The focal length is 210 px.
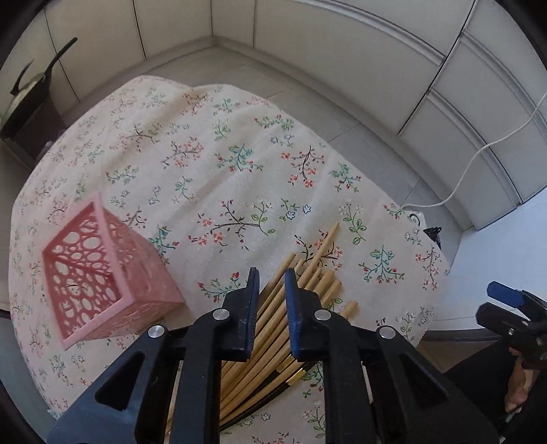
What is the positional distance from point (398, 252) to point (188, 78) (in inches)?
40.00

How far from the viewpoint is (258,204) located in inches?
8.57

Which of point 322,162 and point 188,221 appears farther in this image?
point 322,162

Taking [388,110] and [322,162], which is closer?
[322,162]

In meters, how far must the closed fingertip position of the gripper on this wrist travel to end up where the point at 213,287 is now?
0.079

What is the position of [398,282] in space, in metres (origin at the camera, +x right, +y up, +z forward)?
(0.137, -0.065, 0.197)

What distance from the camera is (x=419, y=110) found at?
42.8 cm

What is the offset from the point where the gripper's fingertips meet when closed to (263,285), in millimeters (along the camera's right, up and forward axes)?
(-9, -22, 56)

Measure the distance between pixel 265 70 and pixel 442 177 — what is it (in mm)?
844

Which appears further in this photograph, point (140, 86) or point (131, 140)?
point (140, 86)

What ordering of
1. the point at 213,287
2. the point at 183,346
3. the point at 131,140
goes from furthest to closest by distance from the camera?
the point at 131,140 > the point at 213,287 > the point at 183,346

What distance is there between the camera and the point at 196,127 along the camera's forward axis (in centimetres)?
25.4

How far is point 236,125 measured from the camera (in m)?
0.255

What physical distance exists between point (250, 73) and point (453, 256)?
3.518 ft

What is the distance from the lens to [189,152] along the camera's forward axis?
0.236 m

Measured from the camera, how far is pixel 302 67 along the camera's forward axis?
647 millimetres

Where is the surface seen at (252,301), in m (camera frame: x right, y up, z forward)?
(-0.010, -0.036, 0.091)

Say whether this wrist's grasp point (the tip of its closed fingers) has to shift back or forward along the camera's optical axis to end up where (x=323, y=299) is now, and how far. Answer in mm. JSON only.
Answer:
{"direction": "forward", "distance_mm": 53}

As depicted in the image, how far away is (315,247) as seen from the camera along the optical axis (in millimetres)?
206

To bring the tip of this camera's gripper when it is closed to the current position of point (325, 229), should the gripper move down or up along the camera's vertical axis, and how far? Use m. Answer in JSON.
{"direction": "up", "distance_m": 0.029}

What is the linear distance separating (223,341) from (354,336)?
47mm

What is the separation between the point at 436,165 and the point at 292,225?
1.941 feet

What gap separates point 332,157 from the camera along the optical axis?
0.812 feet

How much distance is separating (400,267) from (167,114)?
0.372 m

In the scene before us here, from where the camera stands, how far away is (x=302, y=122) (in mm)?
645

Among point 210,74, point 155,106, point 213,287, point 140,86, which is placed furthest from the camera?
point 210,74

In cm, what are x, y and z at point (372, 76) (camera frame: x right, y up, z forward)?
(29.8, 44.7, 47.3)
